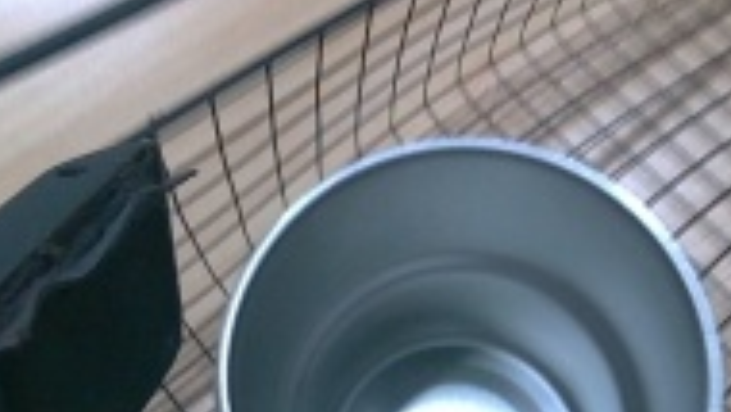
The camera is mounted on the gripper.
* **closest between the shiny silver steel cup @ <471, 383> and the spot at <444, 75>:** The shiny silver steel cup @ <471, 383>.
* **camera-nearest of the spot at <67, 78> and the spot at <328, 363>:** The spot at <328, 363>.
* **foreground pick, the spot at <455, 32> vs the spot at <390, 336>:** The spot at <390, 336>.
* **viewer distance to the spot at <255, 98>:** 0.263 m.
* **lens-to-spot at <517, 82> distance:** 0.260 m.
